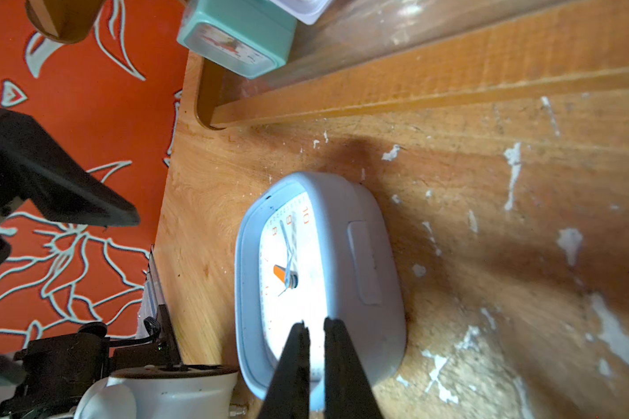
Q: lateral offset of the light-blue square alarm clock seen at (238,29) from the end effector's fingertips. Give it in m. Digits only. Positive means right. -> -0.047
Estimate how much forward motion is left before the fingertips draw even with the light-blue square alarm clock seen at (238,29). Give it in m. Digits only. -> 0.127
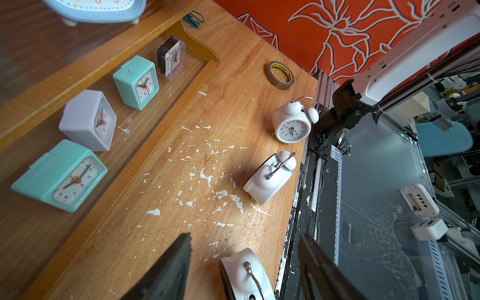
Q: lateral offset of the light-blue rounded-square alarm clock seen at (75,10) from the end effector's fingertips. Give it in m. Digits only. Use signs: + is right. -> -0.152
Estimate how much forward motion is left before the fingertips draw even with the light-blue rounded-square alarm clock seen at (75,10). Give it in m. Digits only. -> 0.126
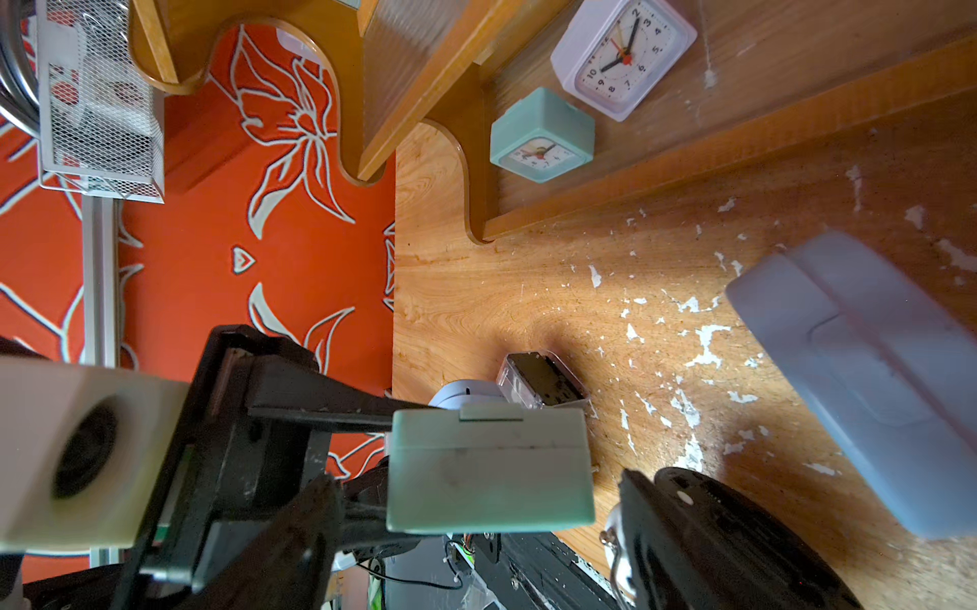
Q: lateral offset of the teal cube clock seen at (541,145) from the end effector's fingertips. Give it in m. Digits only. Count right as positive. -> 0.044
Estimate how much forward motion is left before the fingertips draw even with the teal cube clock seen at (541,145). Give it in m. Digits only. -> 0.208
